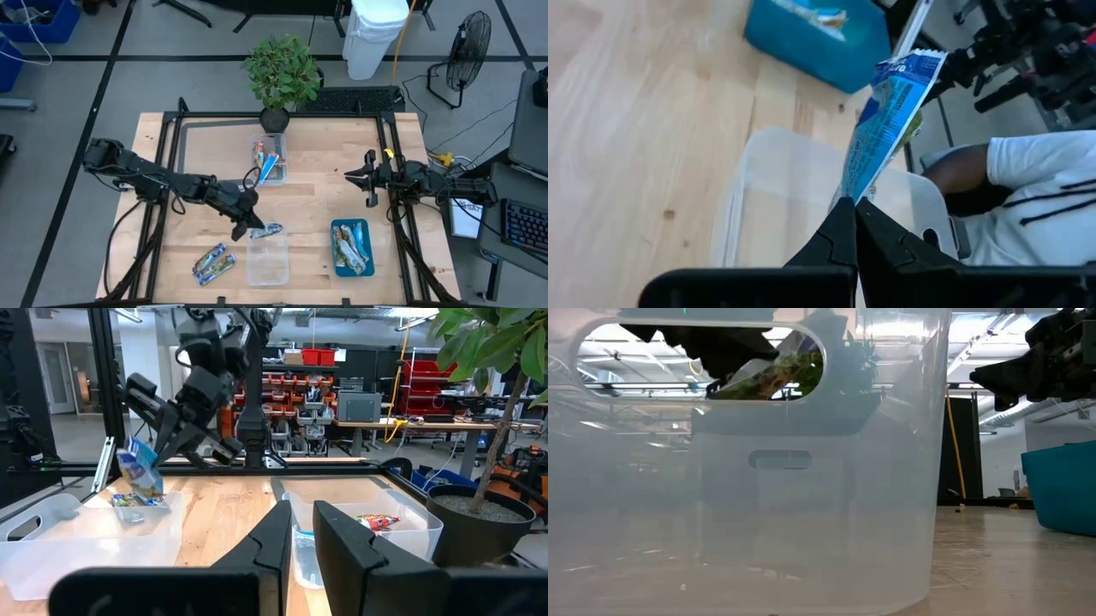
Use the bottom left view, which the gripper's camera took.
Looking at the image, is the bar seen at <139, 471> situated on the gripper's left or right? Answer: Should be left.
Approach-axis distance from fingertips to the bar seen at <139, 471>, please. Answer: Around 0.23 meters to go.
